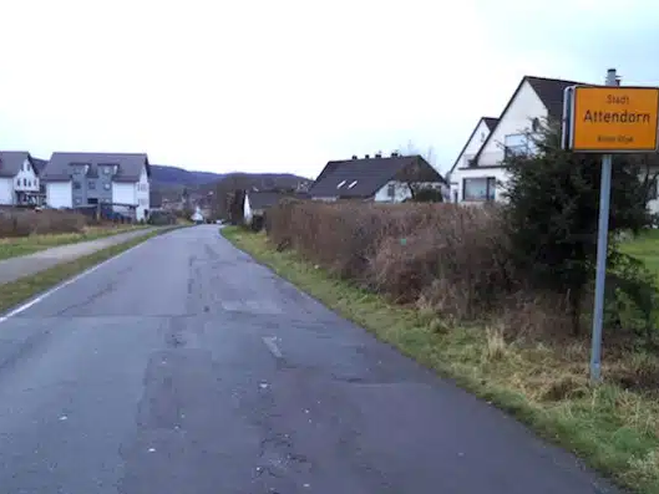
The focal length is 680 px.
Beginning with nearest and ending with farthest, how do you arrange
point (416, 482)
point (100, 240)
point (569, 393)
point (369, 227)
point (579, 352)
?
point (416, 482)
point (569, 393)
point (579, 352)
point (369, 227)
point (100, 240)

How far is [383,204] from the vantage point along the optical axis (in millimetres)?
17524

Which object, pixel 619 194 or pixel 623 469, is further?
pixel 619 194

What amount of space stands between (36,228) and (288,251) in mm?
22380

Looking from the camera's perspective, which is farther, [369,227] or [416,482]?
[369,227]

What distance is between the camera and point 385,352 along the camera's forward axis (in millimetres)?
9005

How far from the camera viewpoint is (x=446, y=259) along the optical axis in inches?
455

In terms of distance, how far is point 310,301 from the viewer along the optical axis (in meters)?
14.2

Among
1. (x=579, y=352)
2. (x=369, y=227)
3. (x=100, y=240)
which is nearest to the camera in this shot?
(x=579, y=352)

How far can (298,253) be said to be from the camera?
25.0 m

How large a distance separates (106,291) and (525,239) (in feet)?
32.5

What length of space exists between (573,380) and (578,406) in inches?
24.0

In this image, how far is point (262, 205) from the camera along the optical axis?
72531 mm

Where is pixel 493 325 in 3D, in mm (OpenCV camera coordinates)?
(2313, 1105, 9631)

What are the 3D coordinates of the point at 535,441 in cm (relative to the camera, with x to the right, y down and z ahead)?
(165, 156, 551)

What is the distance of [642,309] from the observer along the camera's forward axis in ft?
27.5

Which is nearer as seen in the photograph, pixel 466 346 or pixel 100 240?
pixel 466 346

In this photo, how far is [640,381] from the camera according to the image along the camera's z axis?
22.7 ft

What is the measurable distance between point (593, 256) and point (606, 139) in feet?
7.83

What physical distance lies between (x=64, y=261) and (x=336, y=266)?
11027 mm

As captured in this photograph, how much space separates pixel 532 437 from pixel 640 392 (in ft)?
5.45

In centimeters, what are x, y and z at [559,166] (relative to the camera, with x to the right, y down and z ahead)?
(280, -98, 833)

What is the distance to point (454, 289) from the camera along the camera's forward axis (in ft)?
36.1
